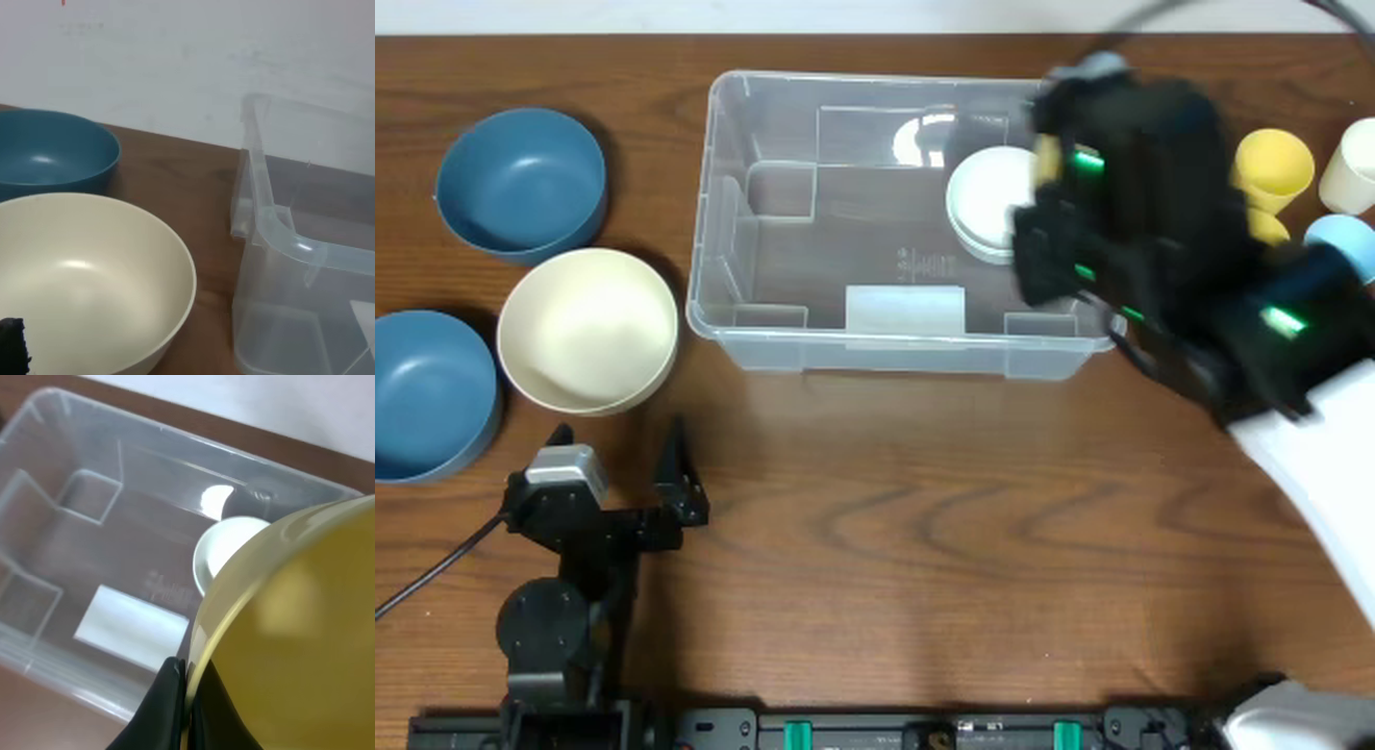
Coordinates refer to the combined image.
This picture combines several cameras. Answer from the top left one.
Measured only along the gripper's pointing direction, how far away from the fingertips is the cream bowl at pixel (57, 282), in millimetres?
175 mm ahead.
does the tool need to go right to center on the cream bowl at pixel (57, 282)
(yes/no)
no
